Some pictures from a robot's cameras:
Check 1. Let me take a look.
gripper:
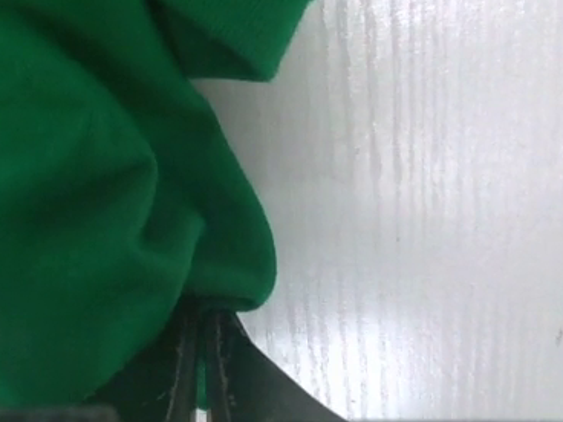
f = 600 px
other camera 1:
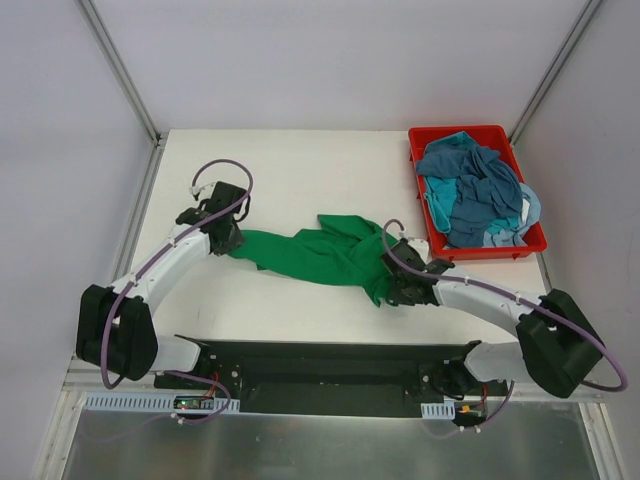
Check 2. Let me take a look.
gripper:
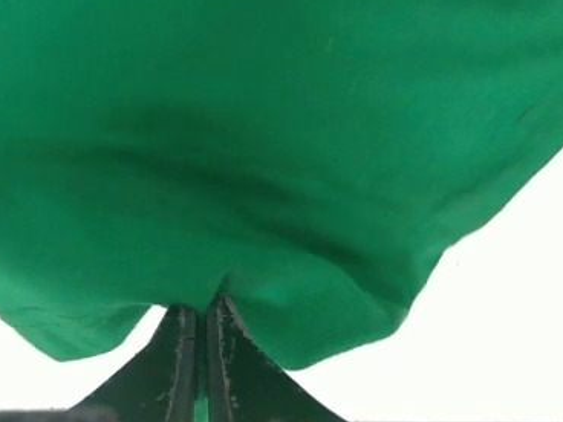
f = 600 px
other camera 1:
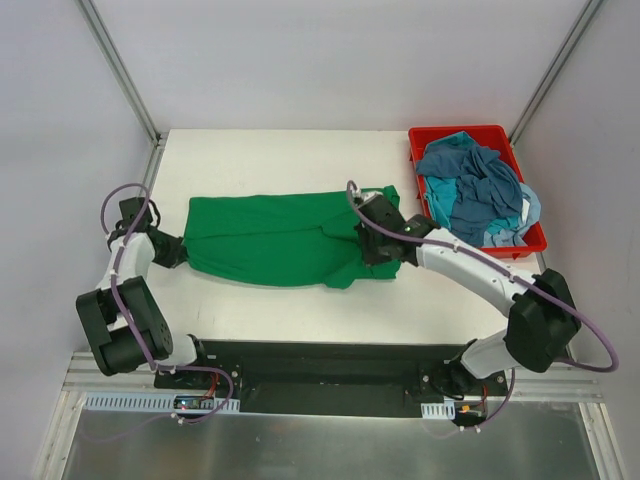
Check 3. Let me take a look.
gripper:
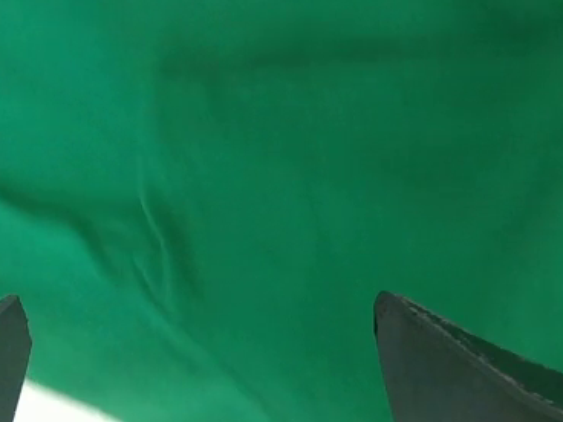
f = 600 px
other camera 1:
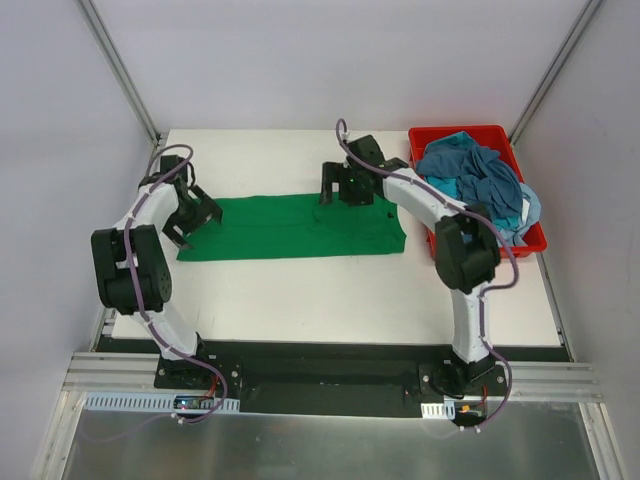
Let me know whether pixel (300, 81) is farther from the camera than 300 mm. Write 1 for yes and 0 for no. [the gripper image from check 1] 0
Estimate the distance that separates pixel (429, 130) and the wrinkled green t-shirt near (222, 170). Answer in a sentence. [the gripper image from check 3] From pixel (429, 130) to the wrinkled green t-shirt near (222, 170) it is 76 mm.
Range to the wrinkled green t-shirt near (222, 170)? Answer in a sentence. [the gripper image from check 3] From where the picture was taken, the wrinkled green t-shirt near (222, 170) is about 229 mm away.
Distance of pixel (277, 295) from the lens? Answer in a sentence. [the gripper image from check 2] The camera's distance to pixel (277, 295) comes out to 225 mm.
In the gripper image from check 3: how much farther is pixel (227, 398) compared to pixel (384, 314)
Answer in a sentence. The extra depth of pixel (227, 398) over pixel (384, 314) is 104 mm.
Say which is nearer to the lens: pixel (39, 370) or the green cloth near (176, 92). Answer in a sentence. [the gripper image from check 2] Of the green cloth near (176, 92) and pixel (39, 370), the one nearer the lens is the green cloth near (176, 92).
